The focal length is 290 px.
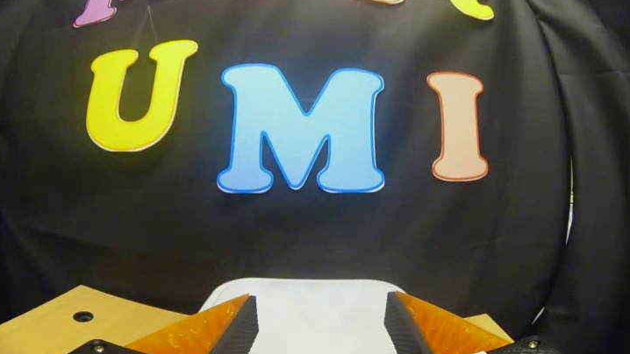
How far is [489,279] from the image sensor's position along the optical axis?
0.608 m

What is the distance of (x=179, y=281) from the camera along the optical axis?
56.3 cm

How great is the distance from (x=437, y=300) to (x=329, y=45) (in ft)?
2.443

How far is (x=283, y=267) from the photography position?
57.4 centimetres

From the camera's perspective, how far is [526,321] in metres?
0.618

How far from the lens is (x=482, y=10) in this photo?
0.587m

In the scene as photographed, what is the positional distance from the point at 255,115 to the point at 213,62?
18.0 centimetres

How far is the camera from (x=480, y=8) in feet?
1.926

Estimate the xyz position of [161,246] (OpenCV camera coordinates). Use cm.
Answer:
(-35.1, 17.9, 55.8)

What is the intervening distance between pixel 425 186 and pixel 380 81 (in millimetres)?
279

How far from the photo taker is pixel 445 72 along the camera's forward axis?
58.5 centimetres

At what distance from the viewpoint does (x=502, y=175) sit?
59.9 cm

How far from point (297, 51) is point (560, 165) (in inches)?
32.03

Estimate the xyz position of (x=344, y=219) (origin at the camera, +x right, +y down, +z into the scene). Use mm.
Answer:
(61, 100, 578)

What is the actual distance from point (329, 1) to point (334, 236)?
24.73 inches

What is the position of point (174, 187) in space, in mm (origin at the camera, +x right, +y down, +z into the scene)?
(-303, 26, 555)

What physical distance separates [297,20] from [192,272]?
27.39 inches

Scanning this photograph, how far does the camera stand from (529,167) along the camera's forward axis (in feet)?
1.971
